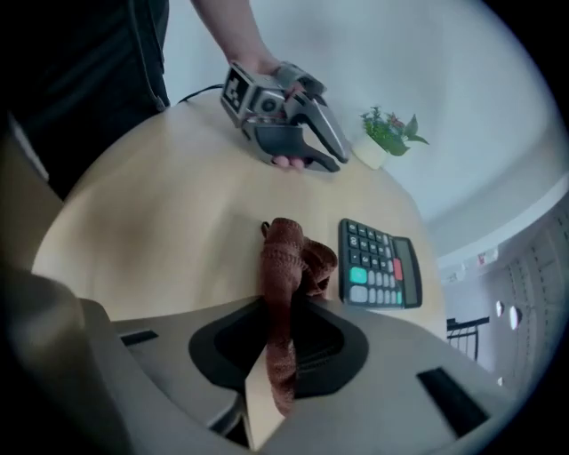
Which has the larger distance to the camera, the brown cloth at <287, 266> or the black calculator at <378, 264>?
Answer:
the black calculator
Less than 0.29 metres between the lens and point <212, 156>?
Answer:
yes
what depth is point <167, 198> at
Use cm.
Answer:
10.6 centimetres
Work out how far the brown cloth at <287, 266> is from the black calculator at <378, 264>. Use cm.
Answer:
13.2 centimetres
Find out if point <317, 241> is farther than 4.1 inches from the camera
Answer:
yes
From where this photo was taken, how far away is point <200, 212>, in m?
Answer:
0.115 metres
